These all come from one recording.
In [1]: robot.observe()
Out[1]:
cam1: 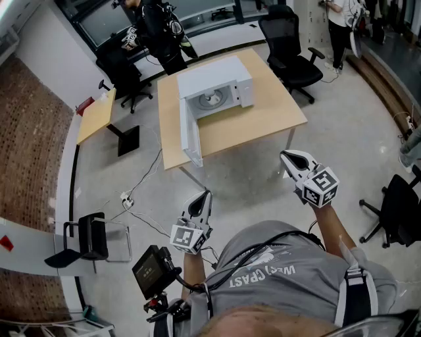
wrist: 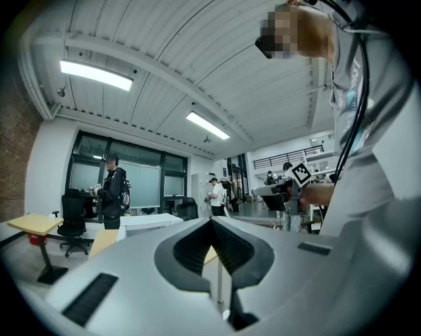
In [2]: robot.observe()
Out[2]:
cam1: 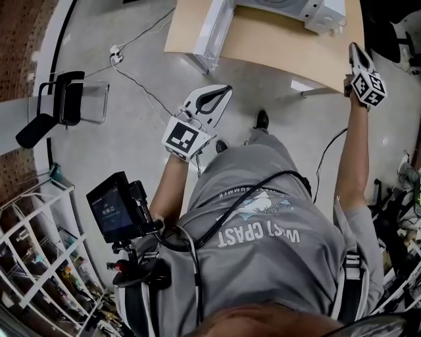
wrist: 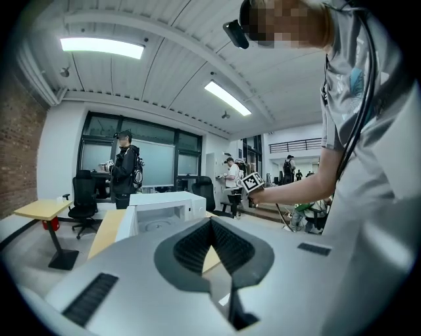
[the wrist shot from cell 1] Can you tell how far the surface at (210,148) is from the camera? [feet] About 13.2 feet from the camera.
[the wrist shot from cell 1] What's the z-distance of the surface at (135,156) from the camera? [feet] Estimated at 8.6 feet.
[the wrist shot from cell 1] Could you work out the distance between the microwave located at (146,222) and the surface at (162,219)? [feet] It's about 0.5 feet.
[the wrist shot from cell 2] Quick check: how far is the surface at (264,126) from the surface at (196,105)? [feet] Estimated: 8.0 feet.
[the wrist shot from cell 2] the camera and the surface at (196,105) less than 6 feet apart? No
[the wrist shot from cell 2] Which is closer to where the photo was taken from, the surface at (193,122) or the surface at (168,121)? The nearer one is the surface at (168,121).
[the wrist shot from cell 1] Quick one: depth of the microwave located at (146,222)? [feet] Maybe 2.0 feet.
